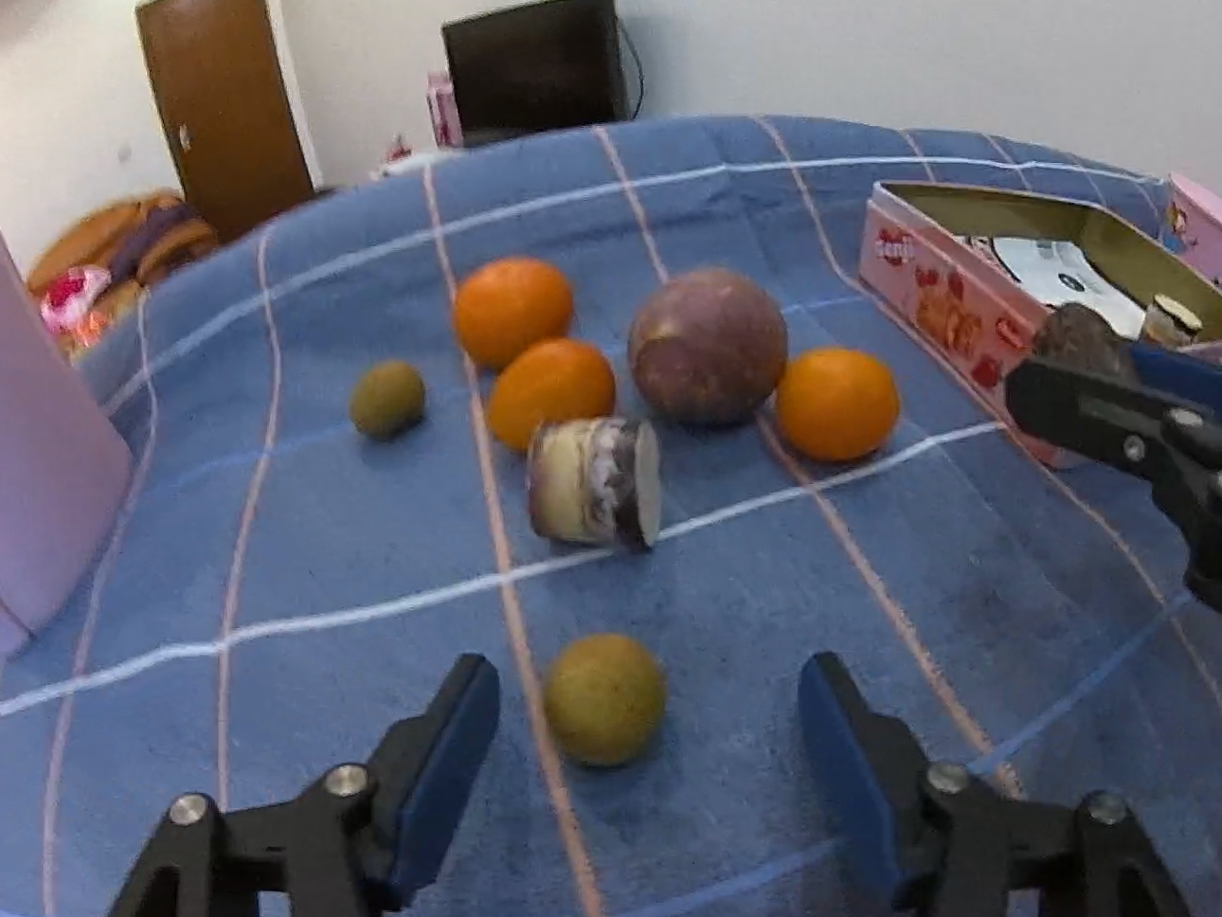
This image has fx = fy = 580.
### Calling sorted(objects, key=lambda o: o.y) on pixel coordinates with y pointing down, which is last, the large purple-brown round fruit seen at (x=709, y=344) or the small greenish-brown fruit seen at (x=603, y=700)?
the small greenish-brown fruit

### Does the left side of the frame lie nearer to the pink open tin seen at (x=949, y=295) than the right side does?
no

